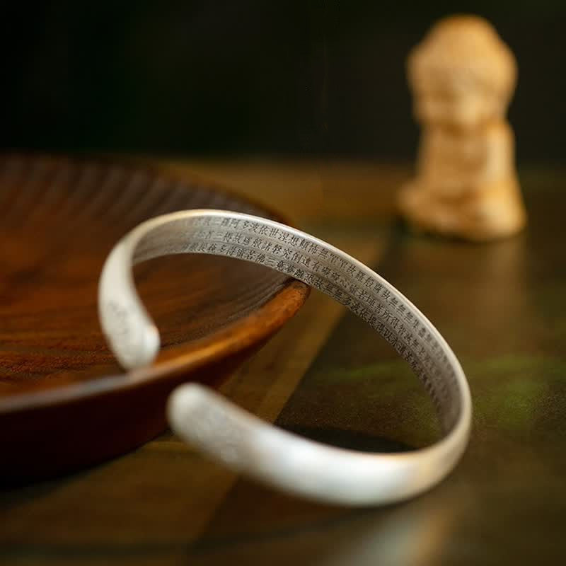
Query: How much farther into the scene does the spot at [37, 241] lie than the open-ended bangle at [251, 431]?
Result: Approx. 8.8 cm.
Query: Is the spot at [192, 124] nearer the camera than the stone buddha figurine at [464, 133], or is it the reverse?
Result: The stone buddha figurine at [464, 133].
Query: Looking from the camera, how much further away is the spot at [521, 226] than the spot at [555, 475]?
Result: Approx. 10.8 cm.
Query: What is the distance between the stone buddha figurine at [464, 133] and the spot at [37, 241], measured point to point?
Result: Approx. 10.5 cm.
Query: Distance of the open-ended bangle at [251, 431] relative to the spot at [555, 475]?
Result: Approx. 5.6 cm.
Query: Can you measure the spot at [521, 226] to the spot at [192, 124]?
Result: Approx. 10.6 cm.
